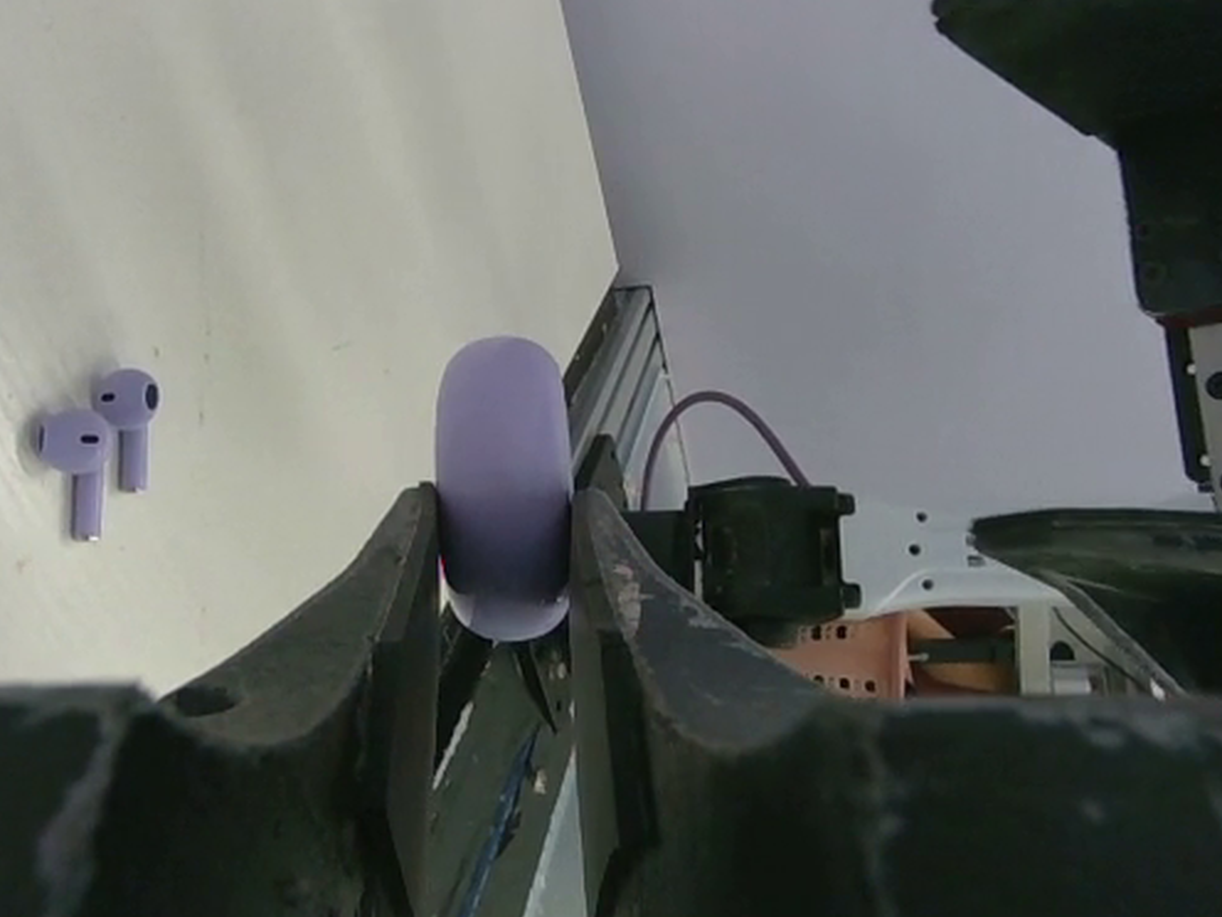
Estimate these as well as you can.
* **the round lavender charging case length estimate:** 0.05 metres
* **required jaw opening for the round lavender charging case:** 0.02 metres
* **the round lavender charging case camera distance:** 0.14 metres
